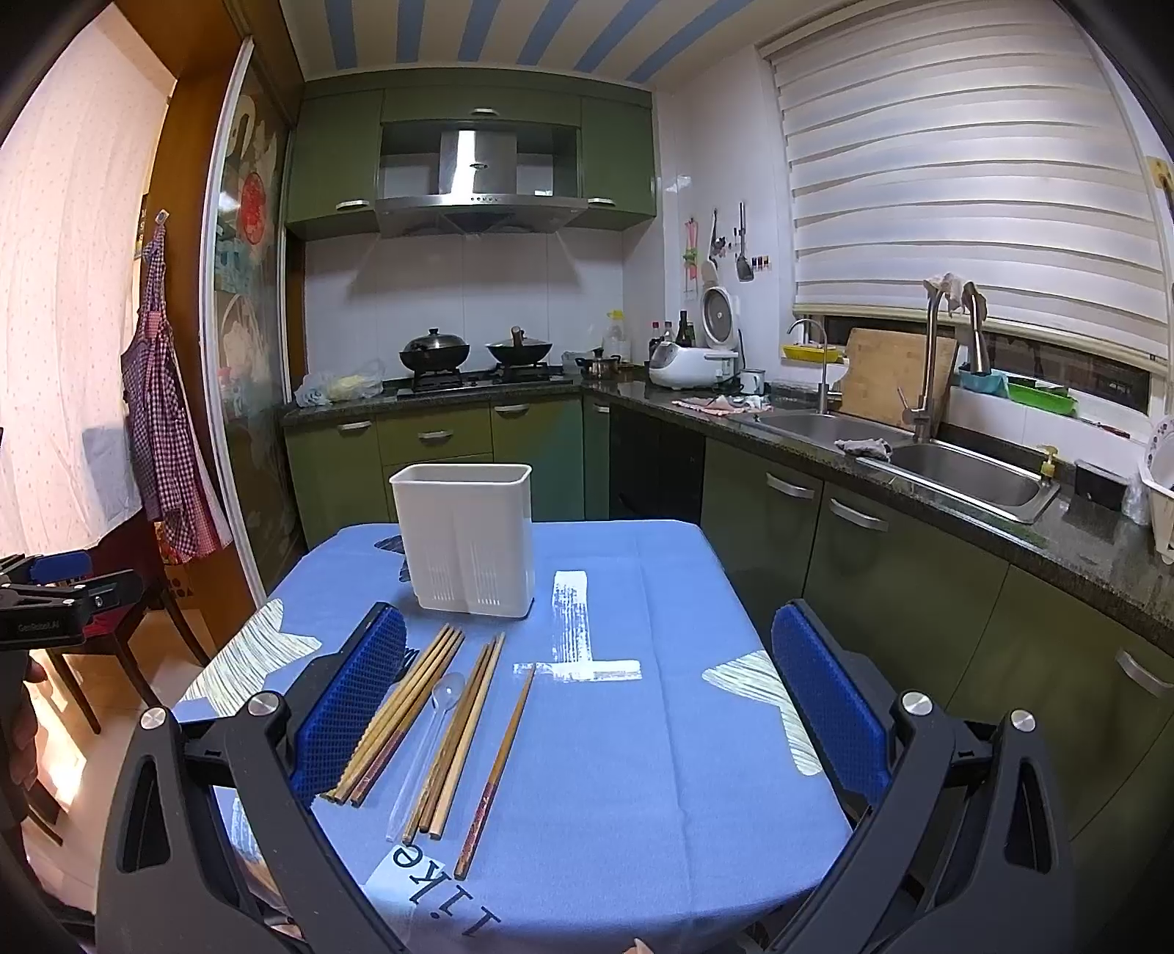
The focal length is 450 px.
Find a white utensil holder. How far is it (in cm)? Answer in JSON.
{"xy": [465, 539], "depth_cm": 44.9}
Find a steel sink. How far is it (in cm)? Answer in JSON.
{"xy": [954, 458], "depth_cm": 77.9}
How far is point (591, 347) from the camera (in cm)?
244.6
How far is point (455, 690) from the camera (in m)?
0.368
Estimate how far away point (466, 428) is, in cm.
179.5
